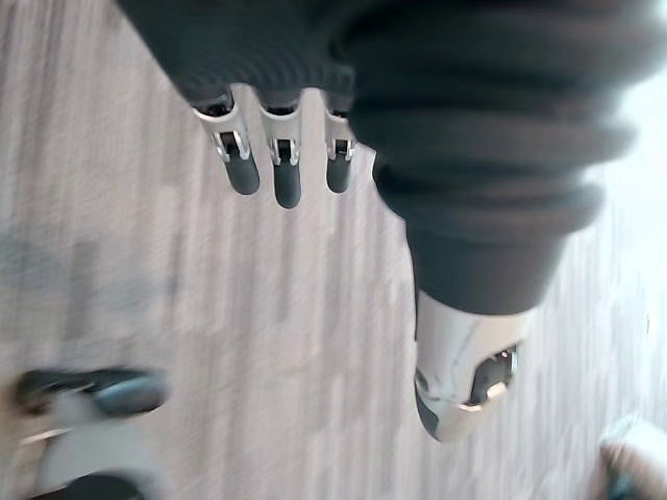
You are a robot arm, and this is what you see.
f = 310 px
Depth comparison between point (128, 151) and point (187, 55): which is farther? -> point (128, 151)
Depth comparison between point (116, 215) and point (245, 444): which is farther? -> point (245, 444)
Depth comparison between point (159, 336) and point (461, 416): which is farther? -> point (159, 336)
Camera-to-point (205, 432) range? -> 56.2cm
